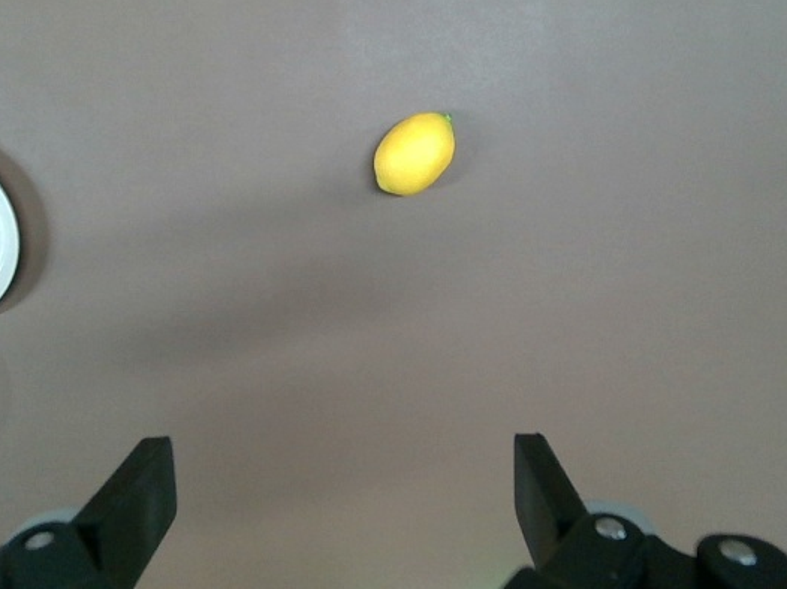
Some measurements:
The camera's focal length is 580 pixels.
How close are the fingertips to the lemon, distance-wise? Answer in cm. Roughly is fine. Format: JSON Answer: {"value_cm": 39}
